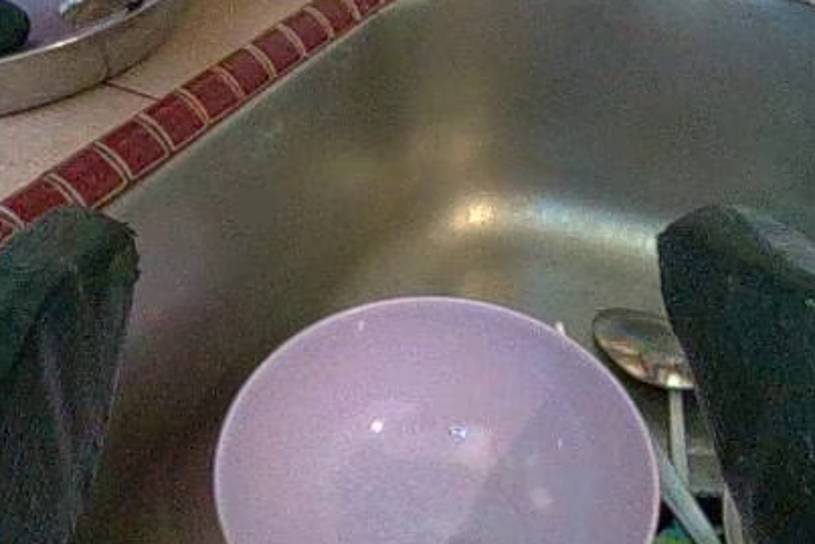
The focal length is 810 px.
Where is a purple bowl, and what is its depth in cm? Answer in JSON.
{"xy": [437, 482], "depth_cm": 27.8}
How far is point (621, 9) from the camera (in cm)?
34.4
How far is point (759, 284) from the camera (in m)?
0.08
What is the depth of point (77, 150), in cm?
26.9
